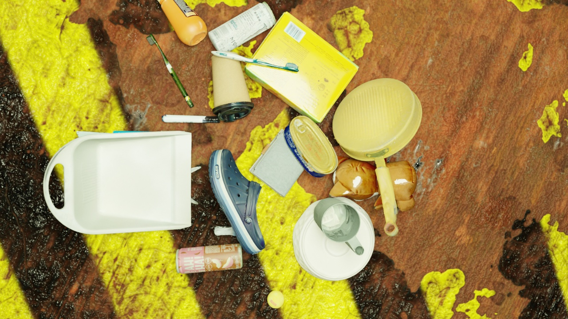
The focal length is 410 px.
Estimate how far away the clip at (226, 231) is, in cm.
95.5
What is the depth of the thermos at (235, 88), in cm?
90.6
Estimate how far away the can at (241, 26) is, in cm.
91.2
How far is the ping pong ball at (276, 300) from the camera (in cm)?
96.6
